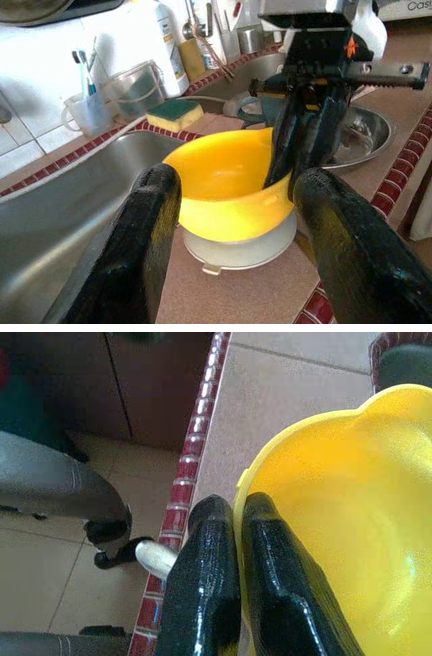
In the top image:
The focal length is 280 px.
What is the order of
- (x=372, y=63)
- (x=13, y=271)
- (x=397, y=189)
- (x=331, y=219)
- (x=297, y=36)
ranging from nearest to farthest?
(x=331, y=219) → (x=372, y=63) → (x=297, y=36) → (x=397, y=189) → (x=13, y=271)

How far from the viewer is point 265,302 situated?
0.198 m

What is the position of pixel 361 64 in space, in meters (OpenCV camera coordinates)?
(0.086, -0.057, 0.163)

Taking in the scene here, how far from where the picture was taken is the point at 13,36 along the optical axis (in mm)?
468

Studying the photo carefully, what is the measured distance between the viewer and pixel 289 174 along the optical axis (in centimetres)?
18.3

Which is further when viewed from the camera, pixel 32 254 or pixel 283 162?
pixel 32 254

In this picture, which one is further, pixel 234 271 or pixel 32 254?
pixel 32 254

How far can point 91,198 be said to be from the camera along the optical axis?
1.769ft

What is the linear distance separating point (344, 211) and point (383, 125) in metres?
0.284

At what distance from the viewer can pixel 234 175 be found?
10.15 inches

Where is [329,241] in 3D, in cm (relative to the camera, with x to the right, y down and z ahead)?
(3.2, 2.3, 7.7)

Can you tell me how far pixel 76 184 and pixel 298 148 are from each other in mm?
461

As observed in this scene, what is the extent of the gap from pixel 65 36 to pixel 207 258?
0.526 meters

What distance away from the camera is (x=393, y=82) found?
15.1cm

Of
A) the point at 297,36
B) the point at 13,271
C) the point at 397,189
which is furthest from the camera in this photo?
the point at 13,271

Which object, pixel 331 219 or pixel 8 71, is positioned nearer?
pixel 331 219

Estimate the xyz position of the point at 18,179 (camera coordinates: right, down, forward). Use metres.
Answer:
(-0.358, 0.035, 0.486)

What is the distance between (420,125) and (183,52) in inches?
21.45

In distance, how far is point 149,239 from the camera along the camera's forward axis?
0.063 m

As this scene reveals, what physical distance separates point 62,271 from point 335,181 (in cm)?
54.1

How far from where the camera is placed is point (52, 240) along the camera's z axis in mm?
502

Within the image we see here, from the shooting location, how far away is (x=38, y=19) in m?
0.459

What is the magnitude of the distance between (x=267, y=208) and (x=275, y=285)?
0.237 ft
